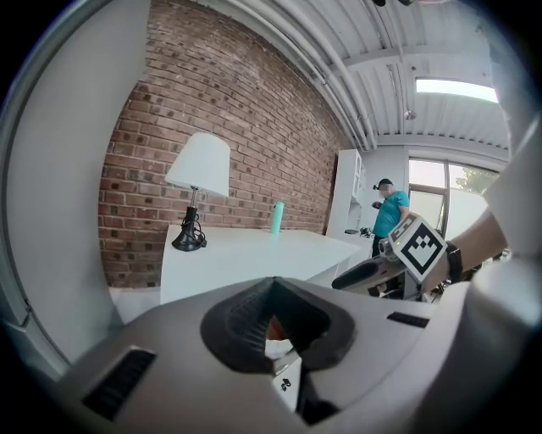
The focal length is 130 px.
Question: Which lies at the greater depth: the spot at pixel <258, 303> or the spot at pixel <302, 263>?
Answer: The spot at pixel <302, 263>.

Question: How far away from the viewer does the spot at pixel <262, 270> sit (mm)?
Answer: 347 millimeters.

Question: How far is the spot at pixel <264, 127> away from the spot at pixel <192, 161> (mm)?
Answer: 748 millimeters.

Question: Out of the spot at pixel <271, 164> and the spot at pixel <192, 161>, which one is the farther away?
Answer: The spot at pixel <271, 164>.

Question: Which of these is closer to the viewer: the spot at pixel <264, 127> or the spot at pixel <372, 173>?
Answer: The spot at pixel <264, 127>.

Question: What's the spatial distance between the spot at pixel <271, 164> and the spot at pixel <262, 270> (mm)?
Answer: 809 millimeters.

